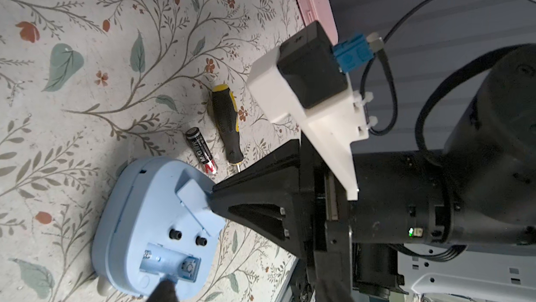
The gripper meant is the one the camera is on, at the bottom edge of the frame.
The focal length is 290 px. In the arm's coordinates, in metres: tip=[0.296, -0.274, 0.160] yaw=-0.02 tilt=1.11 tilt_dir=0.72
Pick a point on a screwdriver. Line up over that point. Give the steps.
Screwdriver: pixel (223, 102)
Spot straight below the gripper: (46, 244)
Offset right in the image ~ 0.137 m
Offset up in the image ~ 0.107 m
Image right, in the arm's axes = (cos(yaw), sin(yaw)) = (cos(-0.02), sin(-0.02)) = (1.000, -0.020)
Image up, in the arm's axes = (-sin(yaw), cos(yaw)) = (0.020, 1.000)
Move = offset right * image right + offset up * image up = 0.137 * (1.000, -0.020) + 0.107 * (0.020, 1.000) = (0.139, 0.104) m
Goal = tip + move = (0.296, -0.274) + (0.139, 0.104) = (0.435, -0.170) m
Distance to move = sqrt(0.139**2 + 0.104**2) = 0.174 m
Lined up before the move (within 0.02 m)? 0.174 >= 0.02, so no
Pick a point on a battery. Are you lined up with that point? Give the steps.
Battery: pixel (194, 137)
Spot straight below the gripper: (46, 244)
Offset right in the image ~ 0.110 m
Offset up in the image ~ 0.072 m
Image right, in the arm's axes = (cos(yaw), sin(yaw)) = (cos(-0.02), sin(-0.02)) = (1.000, -0.020)
Image up, in the arm's axes = (-sin(yaw), cos(yaw)) = (0.020, 1.000)
Move = offset right * image right + offset up * image up = 0.110 * (1.000, -0.020) + 0.072 * (0.020, 1.000) = (0.111, 0.070) m
Goal = tip + move = (0.296, -0.274) + (0.111, 0.070) = (0.407, -0.204) m
Distance to move = sqrt(0.111**2 + 0.070**2) = 0.131 m
Lined up (within 0.02 m)? 0.131 >= 0.02, so no
